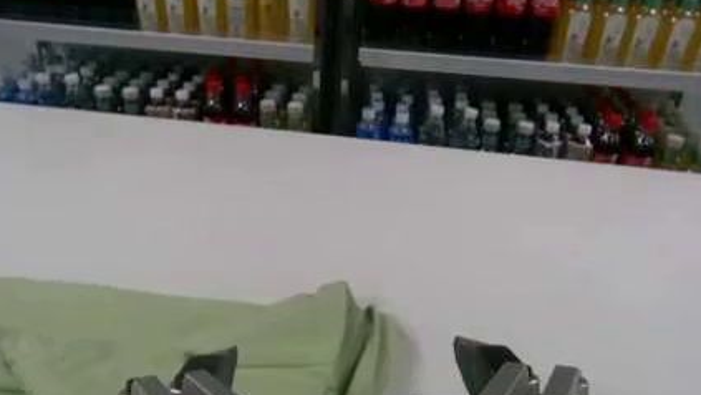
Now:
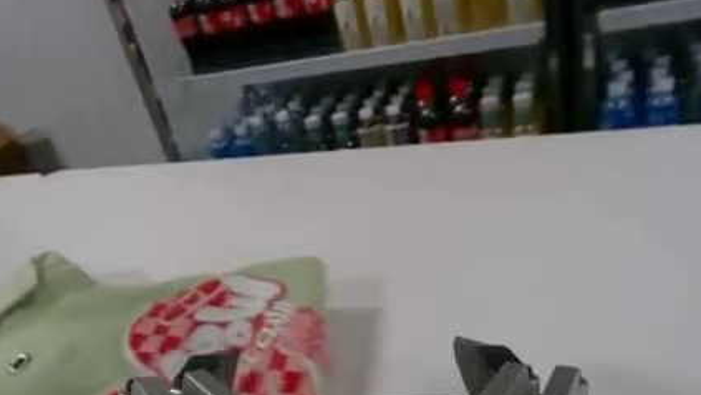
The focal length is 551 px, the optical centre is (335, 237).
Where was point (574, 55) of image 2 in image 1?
[334, 80]
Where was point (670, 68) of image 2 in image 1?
[409, 106]
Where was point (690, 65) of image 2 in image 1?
[425, 107]
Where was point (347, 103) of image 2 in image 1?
[141, 80]
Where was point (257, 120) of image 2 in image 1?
[45, 78]
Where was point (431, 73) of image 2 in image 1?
[222, 69]
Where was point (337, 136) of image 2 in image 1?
[127, 109]
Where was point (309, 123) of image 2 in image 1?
[99, 91]
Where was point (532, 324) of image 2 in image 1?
[175, 248]
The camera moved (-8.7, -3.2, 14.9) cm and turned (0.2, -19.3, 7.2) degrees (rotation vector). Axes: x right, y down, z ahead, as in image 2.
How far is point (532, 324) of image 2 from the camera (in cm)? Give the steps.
Match in image 1: (175, 248)
Lens distortion: small
Corrected for the turn = (175, 248) rotated by (-0.2, 19.3, -7.2) degrees = (367, 257)
Disparity in x = 367 − 532 = -165 px
Pixels from centre = 367 − 335 = 32 px
Depth = (focal length × move right − pixels from centre × move ahead) ÷ disparity = (551 × (-8.7) − 32 × 14.9) ÷ (-165) = (-4793.7 − 476.8) ÷ (-165) = -5270.5 ÷ (-165) = 31.9 cm
